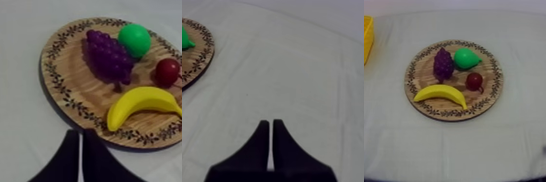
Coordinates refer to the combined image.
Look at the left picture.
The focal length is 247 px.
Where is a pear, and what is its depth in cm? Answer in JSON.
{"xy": [135, 39], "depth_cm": 46.0}
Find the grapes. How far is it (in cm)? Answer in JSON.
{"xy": [109, 56], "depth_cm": 41.7}
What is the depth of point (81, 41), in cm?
49.8
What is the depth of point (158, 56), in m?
0.521
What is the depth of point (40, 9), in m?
0.568
